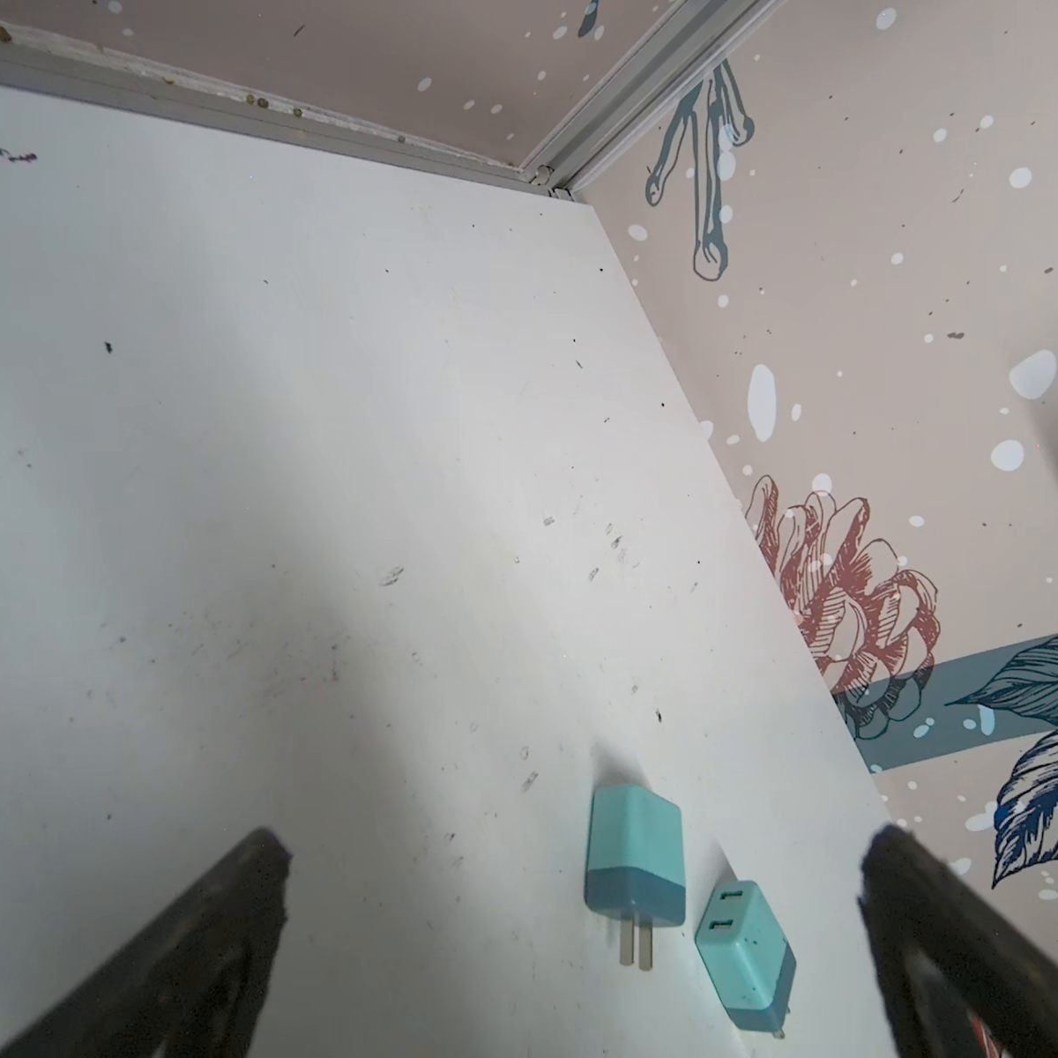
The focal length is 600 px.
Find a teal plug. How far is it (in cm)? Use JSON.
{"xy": [637, 865], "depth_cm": 24.2}
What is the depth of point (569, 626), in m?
0.306
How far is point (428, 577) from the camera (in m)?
0.247
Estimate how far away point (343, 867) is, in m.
0.183
